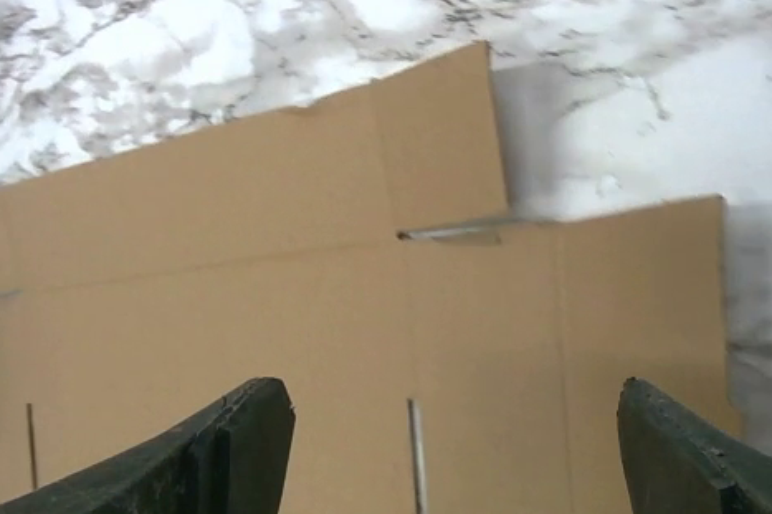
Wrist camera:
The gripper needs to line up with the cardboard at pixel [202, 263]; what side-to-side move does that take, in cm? Left 12.2 centimetres
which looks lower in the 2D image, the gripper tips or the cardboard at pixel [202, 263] The gripper tips
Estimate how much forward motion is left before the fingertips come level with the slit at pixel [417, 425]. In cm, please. Approximately 5.9 centimetres
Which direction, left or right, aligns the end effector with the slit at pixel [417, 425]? Left
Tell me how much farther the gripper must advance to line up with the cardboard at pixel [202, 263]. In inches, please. Approximately 5.7 inches
